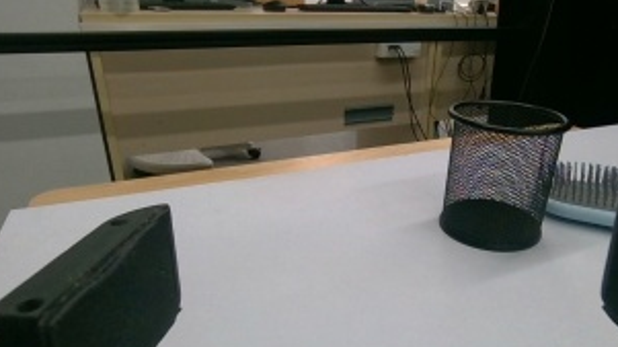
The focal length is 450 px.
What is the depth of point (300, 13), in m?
1.526
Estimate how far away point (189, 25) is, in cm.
128.5
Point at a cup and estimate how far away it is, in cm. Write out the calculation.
Pixel: (508, 134)
Edges: (448, 171), (551, 180)
Apparent size = √((551 - 448)² + (180 - 171)²) = 103 px
Real size ≈ 7.4 cm
Depth = focal length · real size / apparent size = 450 · 7.4 / 103 = 32.3 cm
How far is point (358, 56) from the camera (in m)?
1.586
